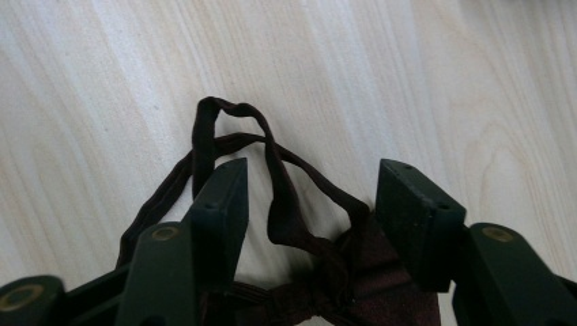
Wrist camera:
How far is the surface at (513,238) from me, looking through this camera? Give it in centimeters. From the lens, the surface at (513,238) is about 6.6 cm away.
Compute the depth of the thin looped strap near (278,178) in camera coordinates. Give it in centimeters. From the viewpoint of this photo, the thin looped strap near (278,178) is 12.9 cm away.
